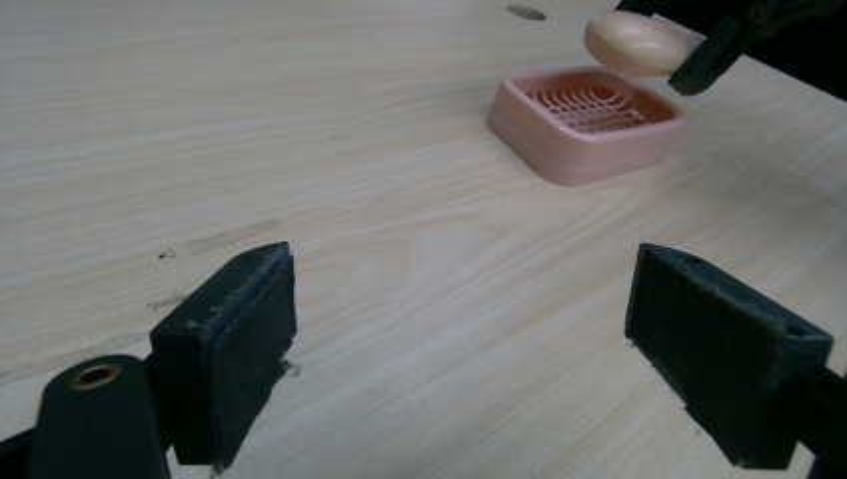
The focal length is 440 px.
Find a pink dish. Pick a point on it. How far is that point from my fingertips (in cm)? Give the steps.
Where the fingertips would meet: at (460, 268), depth: about 11.4 cm
Pink dish: at (560, 122), depth: about 25.7 cm
Forward = object depth - fingertip depth = 25.7 - 11.4 = 14.3 cm
Right of the fingertips: about 7.1 cm
Down from the fingertips: about -7.7 cm
Distance = sqrt(forward^2 + right^2 + down^2) = sqrt(14.3^2 + 7.1^2 + (-7.7)^2) = 17.7 cm
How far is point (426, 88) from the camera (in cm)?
32.8
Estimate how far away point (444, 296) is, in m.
0.195
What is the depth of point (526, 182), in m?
0.267
